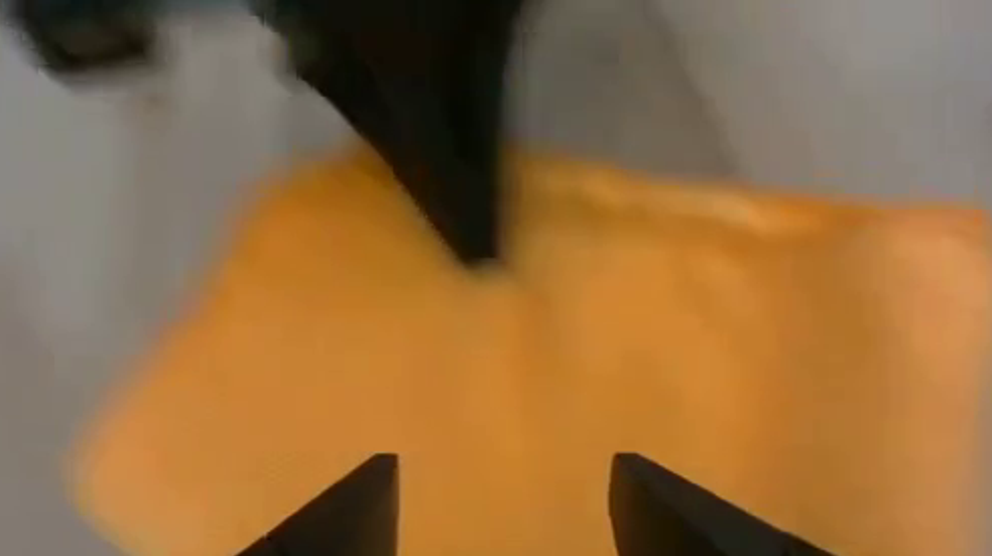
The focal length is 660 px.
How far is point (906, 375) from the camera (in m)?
0.153
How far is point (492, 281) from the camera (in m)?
0.187
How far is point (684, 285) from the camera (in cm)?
17.4
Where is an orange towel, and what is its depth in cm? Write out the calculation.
Pixel: (736, 333)
Endpoints: (99, 422), (981, 468)
Size in the image = √((981 − 99)² + (468 − 422)²) = 883 px
Real size ≈ 22.9 cm
Distance from the camera = focal length × real size ÷ size in the image = 660 × 22.9 ÷ 883 = 17.1 cm
